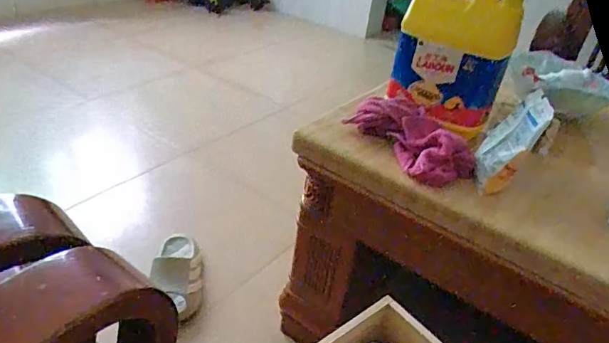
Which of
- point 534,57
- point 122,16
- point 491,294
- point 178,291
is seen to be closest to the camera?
point 491,294

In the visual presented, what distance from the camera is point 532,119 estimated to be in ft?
2.54

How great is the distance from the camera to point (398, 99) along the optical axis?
0.93 metres

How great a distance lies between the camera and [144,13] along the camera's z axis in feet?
7.55

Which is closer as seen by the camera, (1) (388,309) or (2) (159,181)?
(1) (388,309)

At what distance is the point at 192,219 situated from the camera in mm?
1833

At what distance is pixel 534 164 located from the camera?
2.987 ft

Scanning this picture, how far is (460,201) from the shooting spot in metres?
0.79

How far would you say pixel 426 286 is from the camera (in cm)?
86.9

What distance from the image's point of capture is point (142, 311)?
0.57 meters

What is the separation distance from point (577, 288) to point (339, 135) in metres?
0.49

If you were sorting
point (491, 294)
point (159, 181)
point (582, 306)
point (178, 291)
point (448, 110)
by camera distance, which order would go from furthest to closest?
point (159, 181) > point (178, 291) > point (448, 110) > point (491, 294) > point (582, 306)

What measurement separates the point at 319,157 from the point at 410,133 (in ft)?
0.62

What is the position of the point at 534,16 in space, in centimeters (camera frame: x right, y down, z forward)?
(52.9, -35.5, 111.2)

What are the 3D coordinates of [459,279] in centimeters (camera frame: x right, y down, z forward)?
(26.8, 18.7, 83.1)

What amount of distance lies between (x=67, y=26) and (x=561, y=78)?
2.35 meters

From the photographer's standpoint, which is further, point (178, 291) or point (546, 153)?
point (178, 291)

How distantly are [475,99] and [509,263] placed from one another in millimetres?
322

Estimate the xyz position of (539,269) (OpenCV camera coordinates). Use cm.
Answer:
(36.2, 15.1, 74.0)

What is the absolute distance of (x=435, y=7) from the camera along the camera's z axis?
3.004 feet

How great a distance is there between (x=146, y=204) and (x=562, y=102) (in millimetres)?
1458

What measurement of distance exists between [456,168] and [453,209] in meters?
0.08

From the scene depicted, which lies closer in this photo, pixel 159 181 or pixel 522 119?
pixel 522 119
